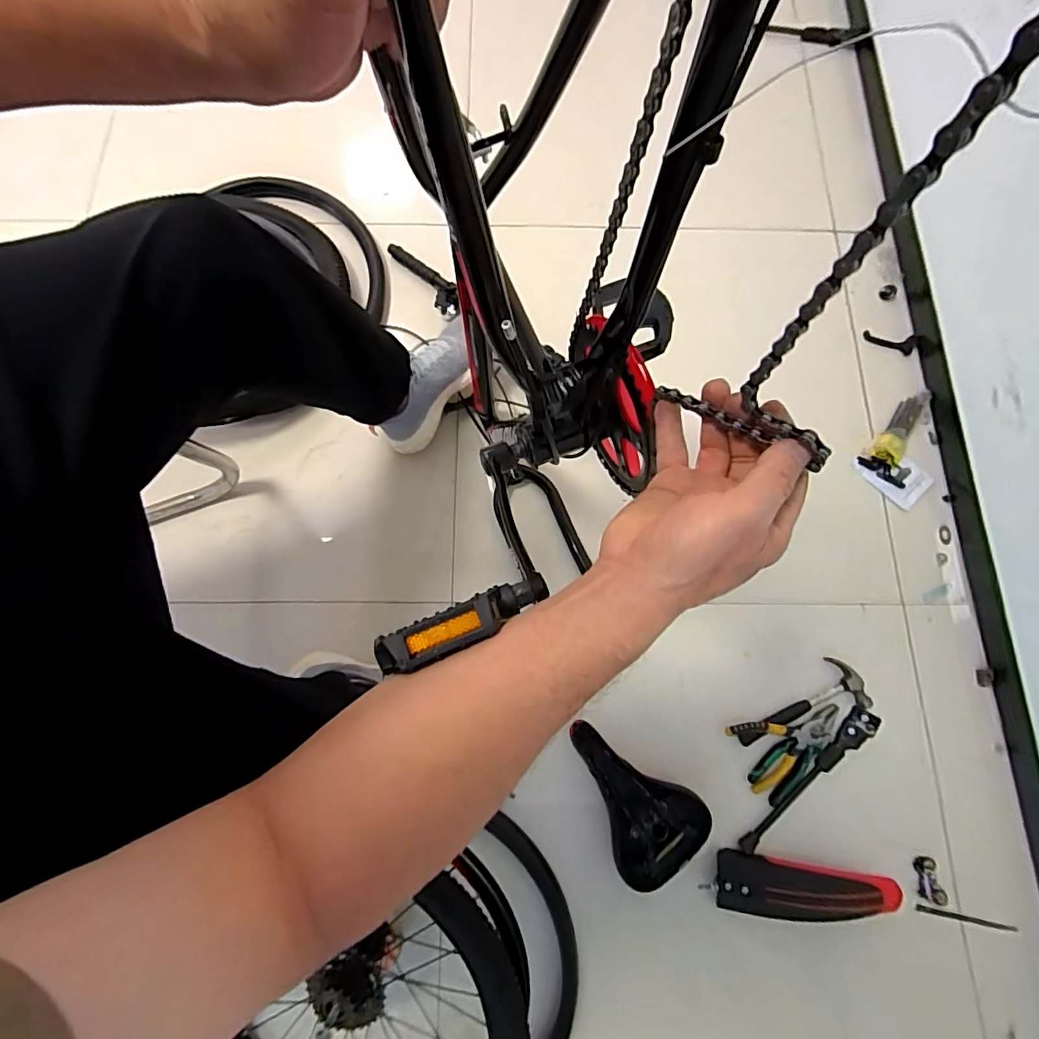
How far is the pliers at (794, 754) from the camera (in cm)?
79.5
